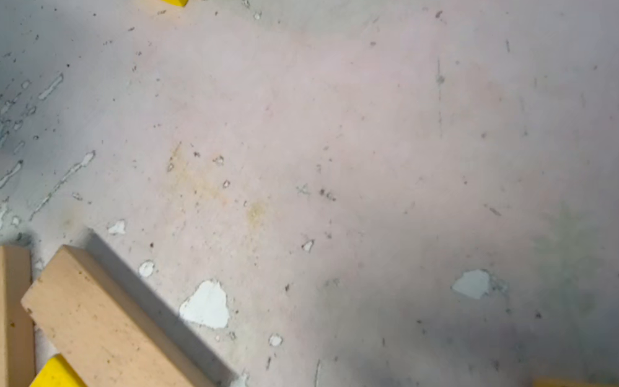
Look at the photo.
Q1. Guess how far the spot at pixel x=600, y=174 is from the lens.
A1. 15.1 centimeters.

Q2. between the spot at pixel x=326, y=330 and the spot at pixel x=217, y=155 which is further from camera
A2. The spot at pixel x=217, y=155.

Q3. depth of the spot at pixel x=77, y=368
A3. 15.5 centimeters.

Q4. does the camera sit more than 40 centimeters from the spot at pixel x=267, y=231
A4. No.

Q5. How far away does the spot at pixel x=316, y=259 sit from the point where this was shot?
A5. 16.1 centimeters.

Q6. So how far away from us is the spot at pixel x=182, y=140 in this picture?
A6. 18.6 centimeters.

